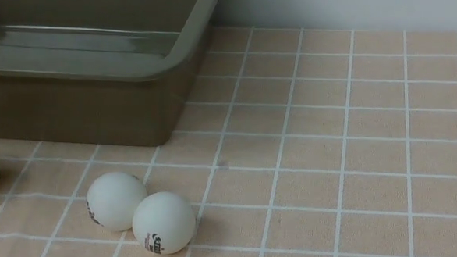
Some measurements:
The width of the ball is 4.0 cm.
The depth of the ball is 44.2 cm.
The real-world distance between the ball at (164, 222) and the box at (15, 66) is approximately 15.6 cm.
